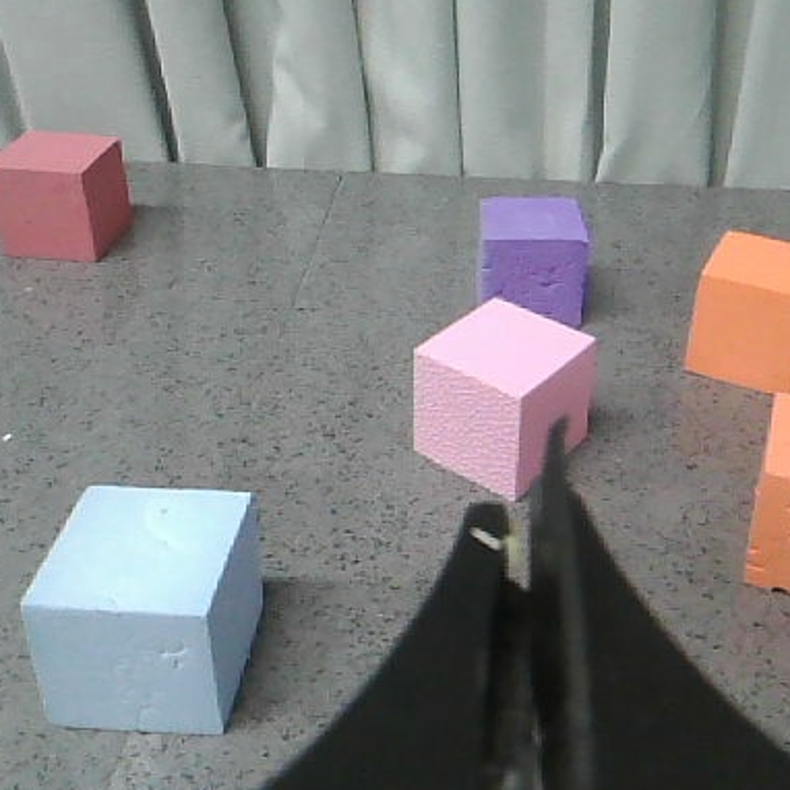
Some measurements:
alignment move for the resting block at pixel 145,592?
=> Left: 122 mm and down: 135 mm
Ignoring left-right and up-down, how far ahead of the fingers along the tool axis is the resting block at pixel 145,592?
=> 179 mm
